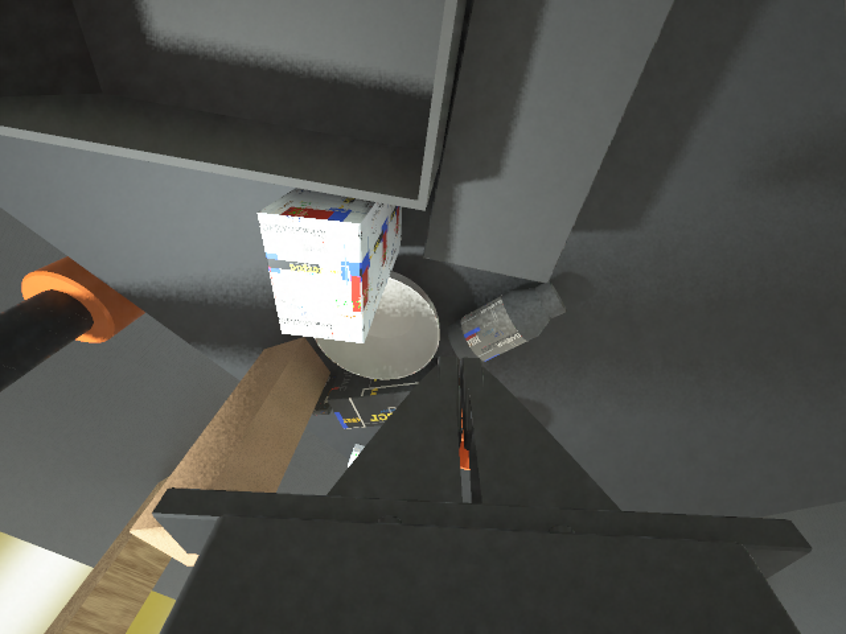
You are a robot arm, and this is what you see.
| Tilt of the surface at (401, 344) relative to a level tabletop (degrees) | 35 |
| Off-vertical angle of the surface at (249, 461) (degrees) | 0 |
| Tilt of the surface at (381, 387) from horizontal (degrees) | 89 |
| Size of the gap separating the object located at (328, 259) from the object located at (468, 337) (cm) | 8 |
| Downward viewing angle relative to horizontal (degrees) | 55 |
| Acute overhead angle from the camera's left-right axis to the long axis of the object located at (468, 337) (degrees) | 38 |
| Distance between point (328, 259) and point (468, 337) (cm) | 17 |
